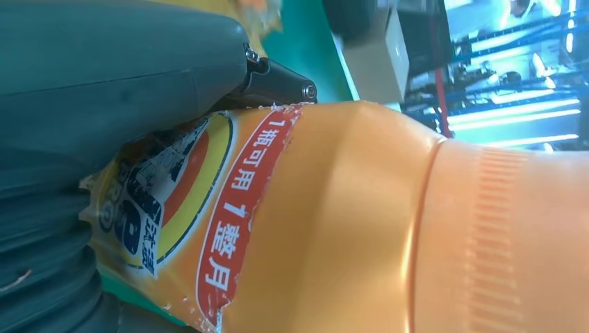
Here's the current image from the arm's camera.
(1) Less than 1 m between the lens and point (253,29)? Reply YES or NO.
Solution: YES
